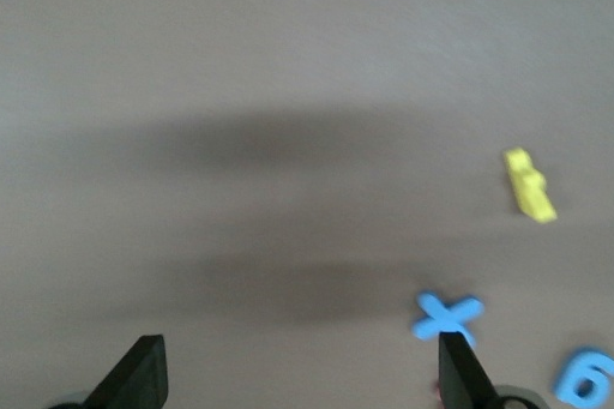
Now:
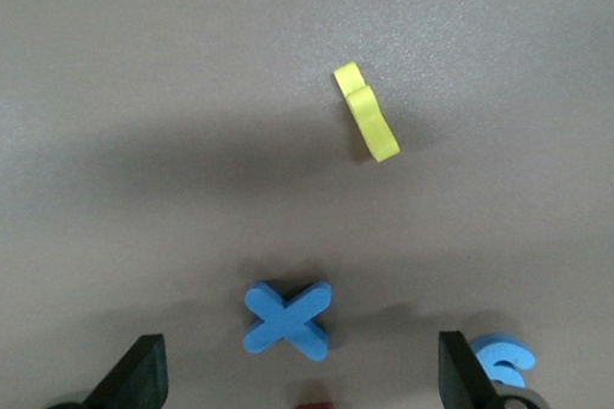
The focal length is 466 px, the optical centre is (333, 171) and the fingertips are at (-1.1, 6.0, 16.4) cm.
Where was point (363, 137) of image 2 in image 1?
[523, 201]
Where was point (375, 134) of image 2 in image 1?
[537, 204]
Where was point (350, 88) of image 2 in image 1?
[521, 169]
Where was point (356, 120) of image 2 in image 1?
[517, 188]
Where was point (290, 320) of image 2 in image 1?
[451, 320]
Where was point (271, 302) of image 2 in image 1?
[440, 306]
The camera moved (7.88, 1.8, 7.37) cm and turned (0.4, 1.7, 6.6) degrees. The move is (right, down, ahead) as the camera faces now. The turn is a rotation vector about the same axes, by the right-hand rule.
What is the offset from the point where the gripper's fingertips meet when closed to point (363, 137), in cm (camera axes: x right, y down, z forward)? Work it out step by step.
In image 1: (523, 201)
Lens distortion: small
With the camera's turn undone = (523, 201) rotated by (-0.4, -1.7, -6.6) degrees = (509, 183)
Shift in x = 509 - 363 = 146 px
Pixels from centre = 509 - 333 = 176 px
Depth = (focal length × move right - pixels from centre × move ahead) / shift = (466 × 7.88 - 176 × 7.37) / 146 = (3672.08 - 1297.12) / 146 = 2374.96 / 146 = 16.3 cm
Right of the camera = (x - centre x) × depth / focal length = (363 - 333) × 16.3 / 466 = 1.0 cm
Down from the camera = (y - centre y) × depth / focal length = (137 - 171) × 16.3 / 466 = -1.2 cm
From the fingertips = (right, down, depth) - fingertips = (1.0, -1.2, 16.3) - (-1.1, 6.0, 16.4) = (2.1, -7.2, -0.1) cm
Between the fingers? no
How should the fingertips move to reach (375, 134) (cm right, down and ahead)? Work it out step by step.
In image 1: (537, 204)
Lens distortion: small
With the camera's turn undone = (537, 204) rotated by (-0.4, -1.7, -6.6) degrees = (523, 184)
Shift in x = 523 - 375 = 148 px
Pixels from centre = 523 - 333 = 190 px
Depth = (focal length × move right - pixels from centre × move ahead) / shift = (466 × 7.88 - 190 × 7.37) / 148 = (3672.08 - 1400.3) / 148 = 2271.78 / 148 = 15.3 cm
Right of the camera = (x - centre x) × depth / focal length = (375 - 333) × 15.3 / 466 = 1.4 cm
Down from the camera = (y - centre y) × depth / focal length = (134 - 171) × 15.3 / 466 = -1.2 cm
From the fingertips = (right, down, depth) - fingertips = (1.4, -1.2, 15.3) - (-1.1, 6.0, 16.4) = (2.5, -7.2, -1.1) cm
Between the fingers? no
